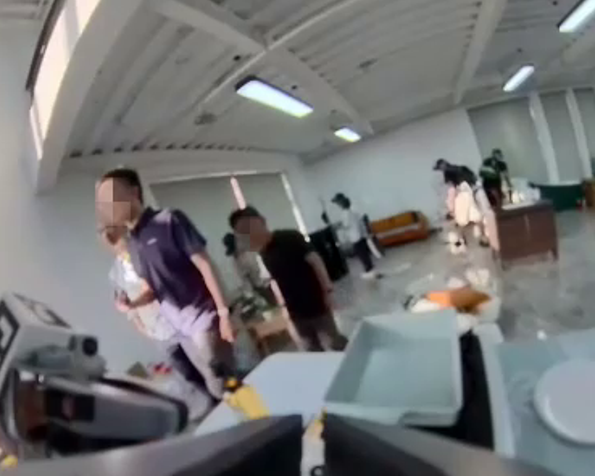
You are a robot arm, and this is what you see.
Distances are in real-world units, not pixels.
How far apart, point to point, are pixel 503,363 and pixel 521,396?
0.07 meters
Which is the more faraway one, pixel 503,363 or pixel 521,396?
pixel 503,363
Is pixel 236,128 farther from the camera than pixel 497,146?
no
I'm trying to figure out if pixel 484,354 or pixel 376,142 is closer to the camera. Which?
pixel 484,354
Please tell me the depth of pixel 131,350 as seen from the camera.
2.06 meters
